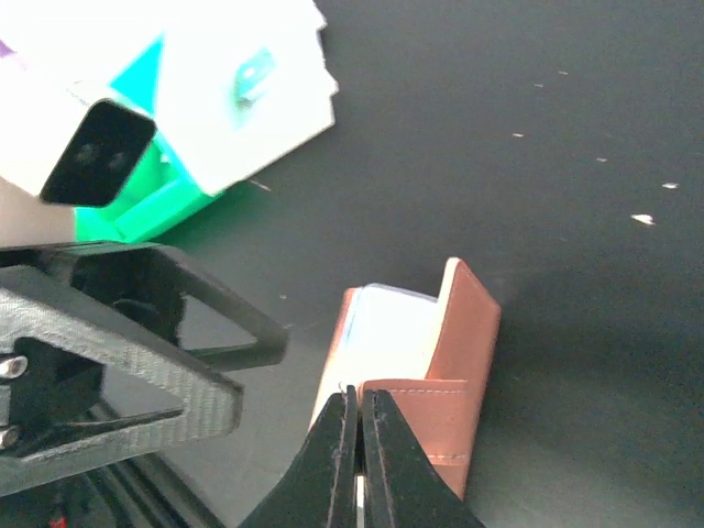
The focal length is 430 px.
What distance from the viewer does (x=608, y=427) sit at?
16.8 cm

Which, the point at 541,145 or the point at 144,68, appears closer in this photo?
the point at 541,145

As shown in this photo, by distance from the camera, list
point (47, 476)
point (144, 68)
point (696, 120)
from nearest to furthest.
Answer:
1. point (47, 476)
2. point (696, 120)
3. point (144, 68)

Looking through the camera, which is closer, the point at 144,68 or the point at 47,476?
the point at 47,476

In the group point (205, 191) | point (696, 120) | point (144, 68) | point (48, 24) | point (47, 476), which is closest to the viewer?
point (47, 476)

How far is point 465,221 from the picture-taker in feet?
0.776

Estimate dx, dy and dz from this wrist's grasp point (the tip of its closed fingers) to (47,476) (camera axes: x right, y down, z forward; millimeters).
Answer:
(-91, 29, 30)

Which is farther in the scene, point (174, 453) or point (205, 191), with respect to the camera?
point (205, 191)

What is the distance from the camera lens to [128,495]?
314 millimetres

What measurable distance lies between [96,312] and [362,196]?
0.191m

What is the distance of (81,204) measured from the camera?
0.164 m

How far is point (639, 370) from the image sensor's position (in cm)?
16.9

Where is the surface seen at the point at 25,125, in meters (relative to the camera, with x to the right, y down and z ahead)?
(-0.106, -0.046, 0.140)

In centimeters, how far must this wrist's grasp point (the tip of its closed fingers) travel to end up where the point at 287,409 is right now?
17.9

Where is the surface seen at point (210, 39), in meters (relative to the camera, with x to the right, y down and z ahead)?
(-0.131, -0.217, 0.409)

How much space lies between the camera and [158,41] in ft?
1.319

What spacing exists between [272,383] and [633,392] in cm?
19.6

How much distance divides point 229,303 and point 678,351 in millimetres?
186

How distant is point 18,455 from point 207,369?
0.057 metres

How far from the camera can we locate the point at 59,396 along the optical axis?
13.9 cm

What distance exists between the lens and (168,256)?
0.201m

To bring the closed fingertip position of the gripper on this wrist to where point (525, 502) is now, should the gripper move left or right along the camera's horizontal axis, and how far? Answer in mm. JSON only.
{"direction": "right", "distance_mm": 70}

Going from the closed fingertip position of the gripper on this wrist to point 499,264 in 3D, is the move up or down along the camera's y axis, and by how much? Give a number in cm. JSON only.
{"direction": "up", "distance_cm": 3.4}

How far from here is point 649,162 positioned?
0.193m

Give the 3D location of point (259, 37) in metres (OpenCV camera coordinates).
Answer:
(-0.086, -0.220, 0.413)

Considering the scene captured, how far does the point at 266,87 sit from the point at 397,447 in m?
0.390

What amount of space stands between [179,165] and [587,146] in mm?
284
